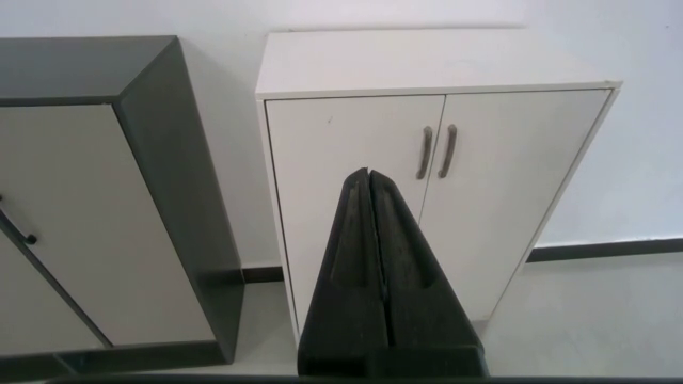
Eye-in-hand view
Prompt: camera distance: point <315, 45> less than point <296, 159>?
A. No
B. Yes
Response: A.

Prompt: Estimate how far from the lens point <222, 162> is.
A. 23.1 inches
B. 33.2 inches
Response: B.

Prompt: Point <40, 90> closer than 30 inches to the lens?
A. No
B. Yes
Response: B.

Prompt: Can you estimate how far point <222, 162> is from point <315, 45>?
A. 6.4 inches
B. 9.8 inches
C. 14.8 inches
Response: C.

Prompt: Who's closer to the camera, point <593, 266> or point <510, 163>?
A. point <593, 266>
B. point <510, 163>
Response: B.

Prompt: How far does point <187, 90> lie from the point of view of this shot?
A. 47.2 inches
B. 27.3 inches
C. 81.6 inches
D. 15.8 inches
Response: B.

